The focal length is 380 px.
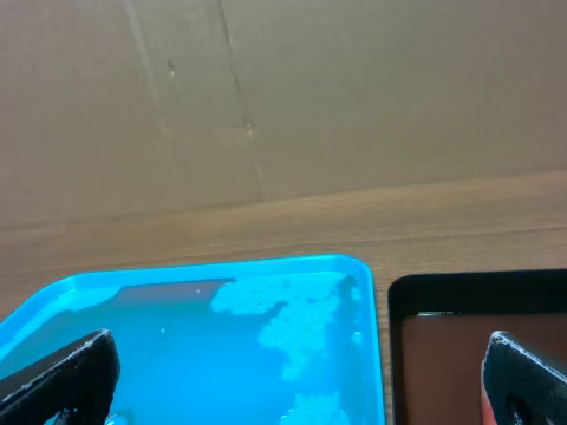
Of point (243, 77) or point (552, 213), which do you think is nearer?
point (552, 213)

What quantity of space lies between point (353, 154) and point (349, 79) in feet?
0.369

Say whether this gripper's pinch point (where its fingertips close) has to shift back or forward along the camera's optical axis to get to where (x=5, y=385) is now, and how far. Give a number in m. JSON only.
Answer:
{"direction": "back", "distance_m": 0.029}

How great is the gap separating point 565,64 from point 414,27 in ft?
0.689

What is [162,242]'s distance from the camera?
586 millimetres

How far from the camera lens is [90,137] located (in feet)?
2.171

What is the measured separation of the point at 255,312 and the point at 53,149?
518 mm

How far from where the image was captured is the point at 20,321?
45.0 cm

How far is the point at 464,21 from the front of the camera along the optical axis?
1.624ft

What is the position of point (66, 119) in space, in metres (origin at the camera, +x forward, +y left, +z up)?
(0.653, 0.363, 0.156)

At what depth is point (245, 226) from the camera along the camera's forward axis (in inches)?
23.14

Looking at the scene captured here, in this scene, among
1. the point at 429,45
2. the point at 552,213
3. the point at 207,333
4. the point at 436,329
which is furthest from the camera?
the point at 429,45

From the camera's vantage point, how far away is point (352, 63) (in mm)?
540

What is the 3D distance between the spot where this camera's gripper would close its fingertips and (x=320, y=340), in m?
0.259

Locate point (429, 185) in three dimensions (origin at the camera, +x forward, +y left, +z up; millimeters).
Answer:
(589, -228, 41)

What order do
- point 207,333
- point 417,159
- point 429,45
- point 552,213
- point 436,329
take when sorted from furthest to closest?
1. point 417,159
2. point 429,45
3. point 552,213
4. point 207,333
5. point 436,329

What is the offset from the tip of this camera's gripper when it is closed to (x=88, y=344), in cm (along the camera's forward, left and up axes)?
(-1.0, 4.6, 0.6)

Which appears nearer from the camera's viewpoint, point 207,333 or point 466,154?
point 207,333

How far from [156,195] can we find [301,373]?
1.563ft

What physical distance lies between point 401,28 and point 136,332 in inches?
19.67

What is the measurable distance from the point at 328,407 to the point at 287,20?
1.582 ft

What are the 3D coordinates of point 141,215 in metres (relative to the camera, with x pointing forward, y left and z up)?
(0.704, 0.257, -0.005)

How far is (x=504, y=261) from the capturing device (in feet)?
1.273

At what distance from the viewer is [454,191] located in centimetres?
55.6

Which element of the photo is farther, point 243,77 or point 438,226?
point 243,77

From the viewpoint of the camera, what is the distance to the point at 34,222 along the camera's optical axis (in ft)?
2.500

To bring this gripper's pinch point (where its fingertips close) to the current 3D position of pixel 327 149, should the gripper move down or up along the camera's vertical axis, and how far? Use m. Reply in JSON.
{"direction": "up", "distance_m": 0.134}
